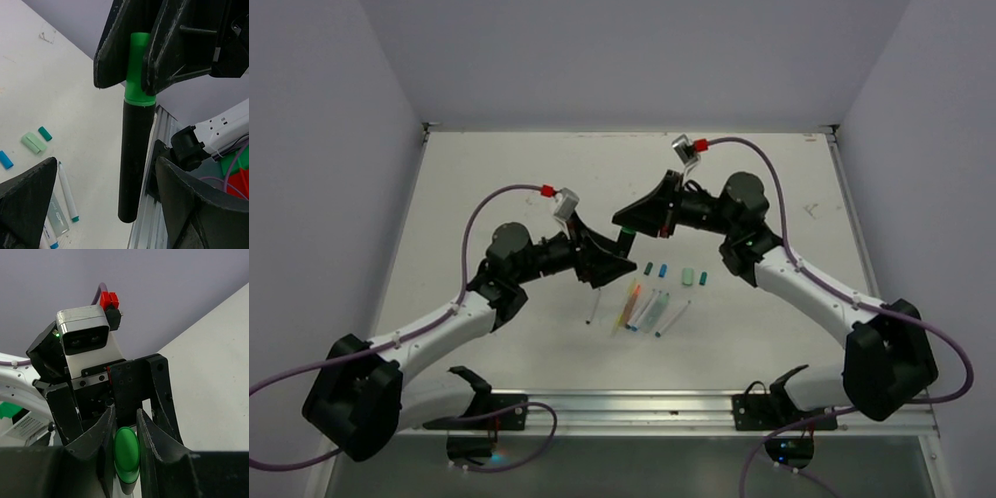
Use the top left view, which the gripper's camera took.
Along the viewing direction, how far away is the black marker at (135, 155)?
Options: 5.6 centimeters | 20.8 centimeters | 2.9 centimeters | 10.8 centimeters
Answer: 10.8 centimeters
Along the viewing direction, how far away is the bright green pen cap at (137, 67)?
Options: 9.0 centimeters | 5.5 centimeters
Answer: 9.0 centimeters
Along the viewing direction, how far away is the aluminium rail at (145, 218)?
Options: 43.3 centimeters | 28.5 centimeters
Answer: 43.3 centimeters
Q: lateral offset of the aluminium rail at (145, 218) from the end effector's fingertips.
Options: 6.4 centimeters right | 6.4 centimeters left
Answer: 6.4 centimeters right
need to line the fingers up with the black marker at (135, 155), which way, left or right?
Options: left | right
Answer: right
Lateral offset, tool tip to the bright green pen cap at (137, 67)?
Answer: 1.6 centimeters right.
